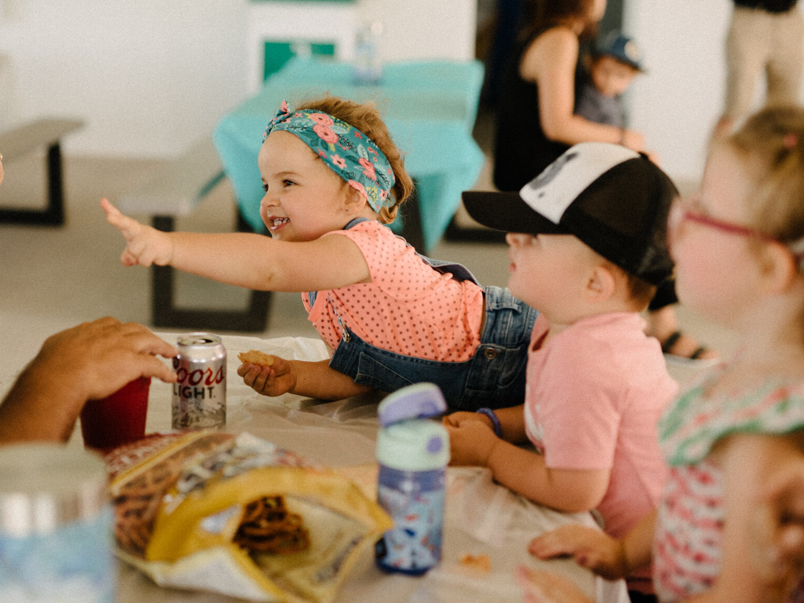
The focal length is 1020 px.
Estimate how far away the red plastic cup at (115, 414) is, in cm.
127.8
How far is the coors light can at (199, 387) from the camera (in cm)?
136.0
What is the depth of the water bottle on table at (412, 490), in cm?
101.0
